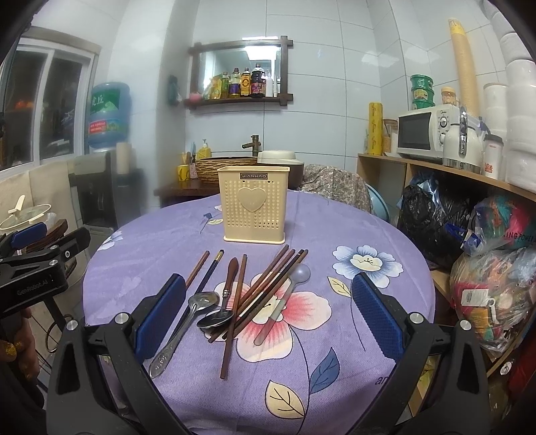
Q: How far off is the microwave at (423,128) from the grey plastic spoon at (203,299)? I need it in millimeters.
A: It's about 1076 millimeters.
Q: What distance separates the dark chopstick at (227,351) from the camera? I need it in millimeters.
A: 182 millimeters from the camera.
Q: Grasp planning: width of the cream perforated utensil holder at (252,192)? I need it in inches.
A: That'd be about 5.1 inches.
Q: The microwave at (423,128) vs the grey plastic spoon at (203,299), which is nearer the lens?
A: It's the grey plastic spoon.
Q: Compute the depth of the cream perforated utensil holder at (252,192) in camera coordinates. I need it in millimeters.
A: The camera is 397 millimeters from the cream perforated utensil holder at (252,192).
